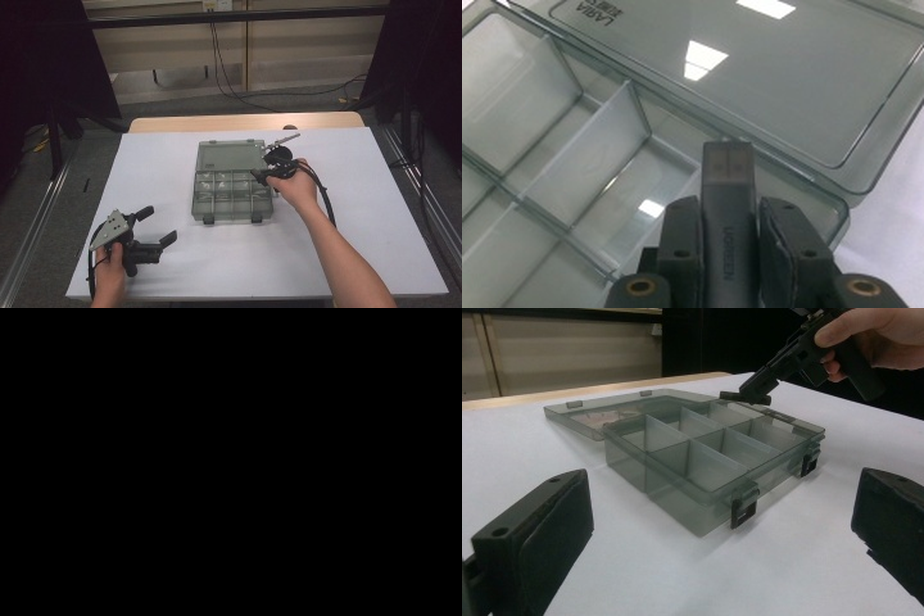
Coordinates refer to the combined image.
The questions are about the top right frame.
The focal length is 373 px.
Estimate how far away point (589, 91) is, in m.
0.196
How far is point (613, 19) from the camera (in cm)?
21.2
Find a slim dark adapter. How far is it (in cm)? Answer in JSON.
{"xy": [727, 249], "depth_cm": 9.5}
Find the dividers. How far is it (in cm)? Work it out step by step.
Position in the image: (580, 155)
Edge pixels: (546, 209), (638, 105)
Size in pixels = √((638 − 546)² + (209 − 105)²) = 139 px
True size ≈ 5.8 cm
Depth = focal length × true size / size in pixels = 373 × 5.8 / 139 = 15.6 cm
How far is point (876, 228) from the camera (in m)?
0.158
